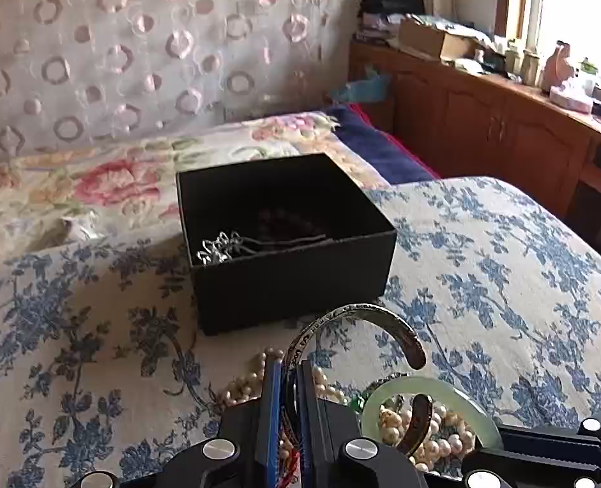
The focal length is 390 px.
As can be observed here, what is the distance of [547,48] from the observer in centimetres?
151.0

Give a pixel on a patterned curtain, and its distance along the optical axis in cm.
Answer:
(117, 25), 155.0 cm

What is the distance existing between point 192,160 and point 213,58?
3.345 feet

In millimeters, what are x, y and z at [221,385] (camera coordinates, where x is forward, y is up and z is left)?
(211, -80, 45)

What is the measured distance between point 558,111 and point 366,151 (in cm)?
69.9

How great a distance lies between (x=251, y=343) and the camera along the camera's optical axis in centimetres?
23.7

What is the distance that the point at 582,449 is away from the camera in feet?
0.33

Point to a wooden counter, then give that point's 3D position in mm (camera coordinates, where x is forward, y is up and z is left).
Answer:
(513,108), at (1251, 518, -793)

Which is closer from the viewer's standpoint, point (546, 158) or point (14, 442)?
point (14, 442)

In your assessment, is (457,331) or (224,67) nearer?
(457,331)

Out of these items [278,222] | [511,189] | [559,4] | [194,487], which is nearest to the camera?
[194,487]

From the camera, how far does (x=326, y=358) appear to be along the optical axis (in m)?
0.23

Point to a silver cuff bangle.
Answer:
(357, 327)

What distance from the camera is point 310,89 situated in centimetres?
212.8

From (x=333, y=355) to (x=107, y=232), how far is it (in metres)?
0.76

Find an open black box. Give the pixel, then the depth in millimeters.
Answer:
(283, 236), 311 millimeters

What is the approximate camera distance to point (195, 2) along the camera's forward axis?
1647 mm

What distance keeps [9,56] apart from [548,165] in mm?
2368

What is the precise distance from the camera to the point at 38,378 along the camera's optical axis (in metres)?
0.20

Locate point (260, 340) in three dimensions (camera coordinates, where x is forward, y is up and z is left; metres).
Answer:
(0.238, -0.060, 0.025)

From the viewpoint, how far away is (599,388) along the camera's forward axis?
0.662 ft
